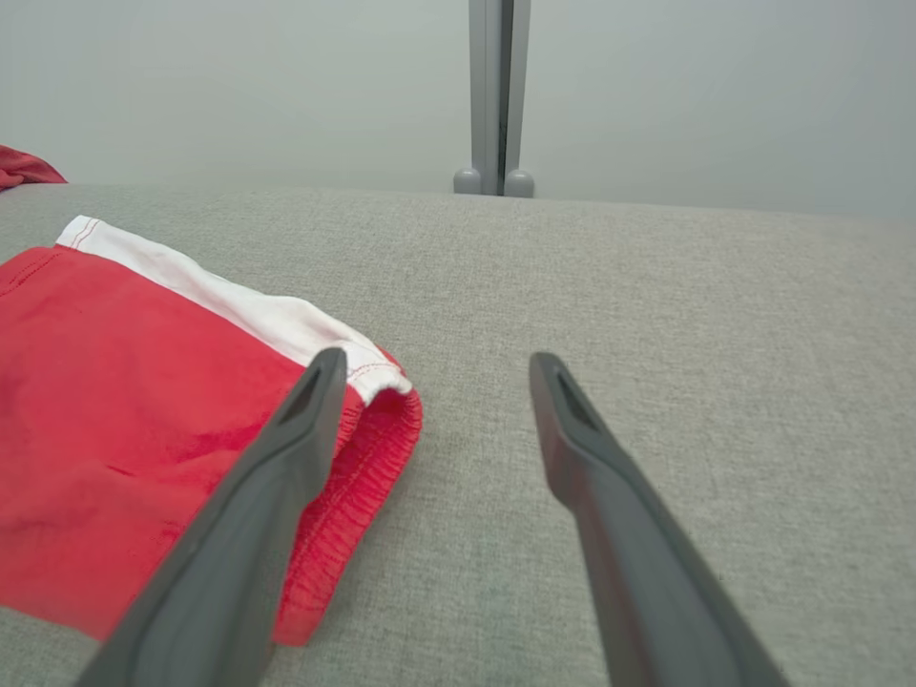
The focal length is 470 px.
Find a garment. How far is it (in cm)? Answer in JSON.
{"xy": [44, 451], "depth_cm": 18.9}
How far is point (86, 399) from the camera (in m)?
0.21
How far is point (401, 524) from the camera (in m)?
0.18
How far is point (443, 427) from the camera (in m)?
0.20
